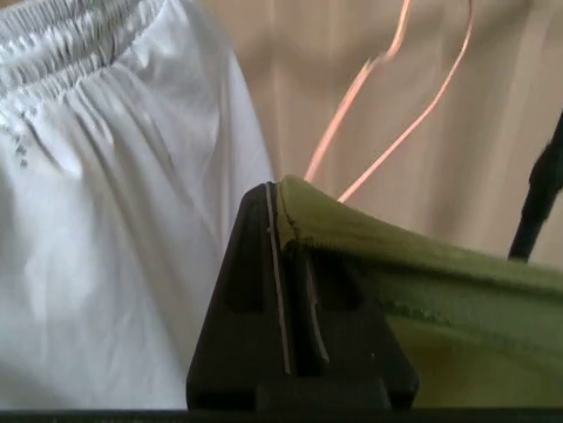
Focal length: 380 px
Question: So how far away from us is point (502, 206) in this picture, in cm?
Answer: 79.8 cm

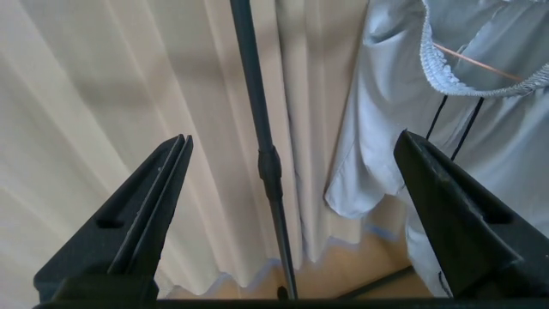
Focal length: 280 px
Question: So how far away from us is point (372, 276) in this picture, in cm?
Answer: 106.8 cm

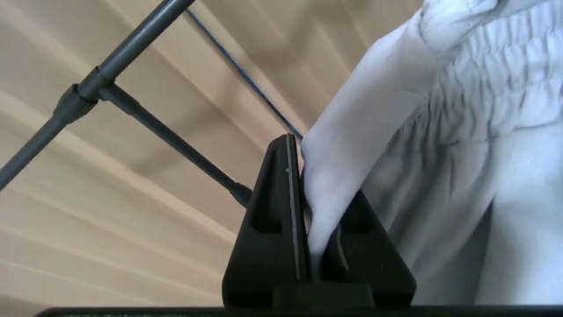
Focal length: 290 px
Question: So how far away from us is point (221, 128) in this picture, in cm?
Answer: 72.7 cm

